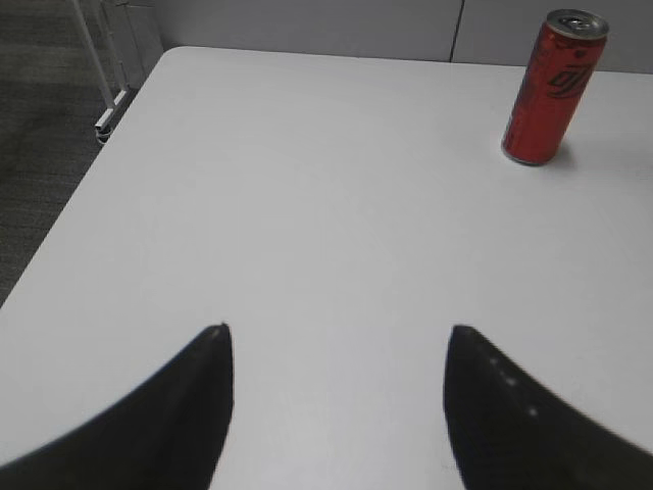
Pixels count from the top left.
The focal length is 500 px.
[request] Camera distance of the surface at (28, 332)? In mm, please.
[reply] 393 mm or so.
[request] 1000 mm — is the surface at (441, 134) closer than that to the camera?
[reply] yep
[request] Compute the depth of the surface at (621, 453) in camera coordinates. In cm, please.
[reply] 6.9 cm.
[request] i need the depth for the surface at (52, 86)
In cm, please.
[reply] The surface at (52, 86) sits about 185.5 cm away.
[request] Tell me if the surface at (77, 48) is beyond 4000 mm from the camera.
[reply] nope
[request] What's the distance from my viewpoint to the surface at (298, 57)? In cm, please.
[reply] Depth: 67.9 cm.
